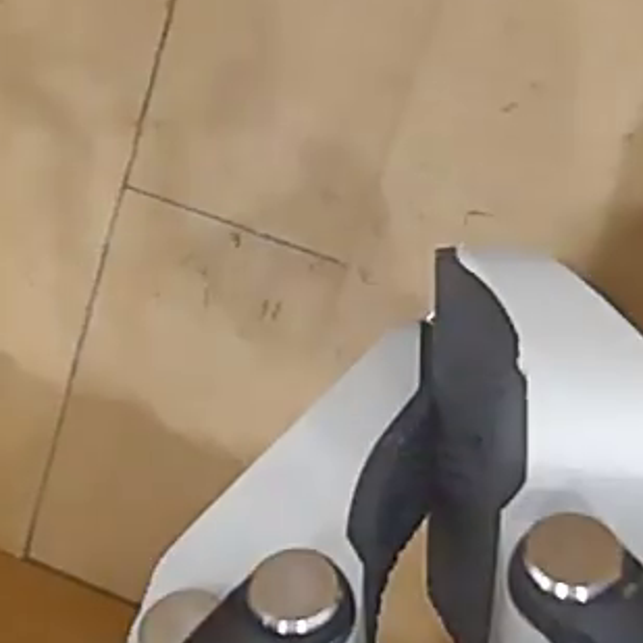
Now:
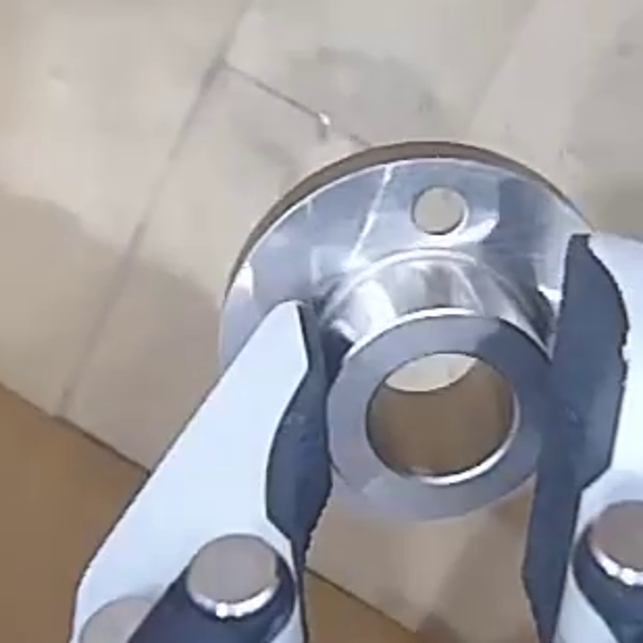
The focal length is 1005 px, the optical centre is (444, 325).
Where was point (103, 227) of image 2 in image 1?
[39, 364]
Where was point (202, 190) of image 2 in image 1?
[129, 314]
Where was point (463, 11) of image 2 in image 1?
[348, 100]
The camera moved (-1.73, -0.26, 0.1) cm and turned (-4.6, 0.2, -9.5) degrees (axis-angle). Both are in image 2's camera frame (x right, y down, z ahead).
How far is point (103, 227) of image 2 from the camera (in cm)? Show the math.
In image 1: (39, 364)
Lens distortion: small
With the camera's turn undone = (39, 364) rotated by (4.6, -0.2, 9.5) degrees = (40, 216)
Parallax in x = 40 - 103 = -63 px
Pixels from centre = 40 - 444 = -404 px
Depth = (focal length × move right - pixels from centre × move ahead) / parallax = (1005 × (-1.73) - (-404) × 0.1) / (-63) = (-1738.65 - (-40.4)) / (-63) = -1698.25 / (-63) = 27.0 cm
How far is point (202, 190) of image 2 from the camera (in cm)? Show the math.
In image 1: (129, 314)
Lens distortion: small
With the camera's turn undone = (129, 314) rotated by (4.6, -0.2, 9.5) degrees = (136, 181)
Parallax in x = 136 - 202 = -66 px
Pixels from centre = 136 - 444 = -308 px
Depth = (focal length × move right - pixels from centre × move ahead) / parallax = (1005 × (-1.73) - (-308) × 0.1) / (-66) = (-1738.65 - (-30.8)) / (-66) = -1707.85 / (-66) = 25.9 cm
